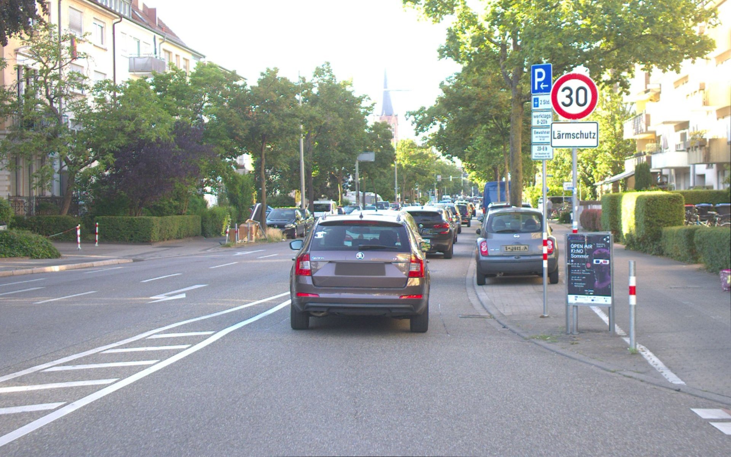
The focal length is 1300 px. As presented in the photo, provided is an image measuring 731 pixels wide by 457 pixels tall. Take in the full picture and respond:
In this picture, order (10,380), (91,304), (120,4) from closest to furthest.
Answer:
1. (10,380)
2. (91,304)
3. (120,4)

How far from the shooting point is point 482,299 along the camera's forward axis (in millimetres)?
22891

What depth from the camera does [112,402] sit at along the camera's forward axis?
10364mm

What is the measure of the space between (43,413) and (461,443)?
10.6 ft

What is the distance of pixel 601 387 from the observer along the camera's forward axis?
11.9 metres

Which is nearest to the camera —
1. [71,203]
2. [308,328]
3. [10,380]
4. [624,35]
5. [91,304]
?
[10,380]

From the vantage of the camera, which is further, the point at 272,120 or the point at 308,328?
the point at 272,120

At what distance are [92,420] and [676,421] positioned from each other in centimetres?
437

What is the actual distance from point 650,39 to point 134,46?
50.8 m

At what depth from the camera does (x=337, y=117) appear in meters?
73.2

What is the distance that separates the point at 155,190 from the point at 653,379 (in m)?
42.2

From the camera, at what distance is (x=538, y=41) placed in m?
28.1

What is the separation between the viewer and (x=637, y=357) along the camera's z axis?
13988mm

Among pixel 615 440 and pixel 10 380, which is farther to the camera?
pixel 10 380

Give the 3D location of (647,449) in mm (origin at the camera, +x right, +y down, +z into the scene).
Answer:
(1883, 1486, 8633)

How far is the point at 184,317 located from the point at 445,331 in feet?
12.1

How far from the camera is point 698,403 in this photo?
35.8 ft

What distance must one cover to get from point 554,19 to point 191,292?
32.2ft

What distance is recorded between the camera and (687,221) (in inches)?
1420

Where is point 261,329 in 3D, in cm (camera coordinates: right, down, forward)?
(-129, 134, 1654)

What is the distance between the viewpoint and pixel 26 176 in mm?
55713

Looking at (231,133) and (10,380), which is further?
(231,133)

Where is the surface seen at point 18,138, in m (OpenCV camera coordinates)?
(-13.80, -3.41, 52.26)
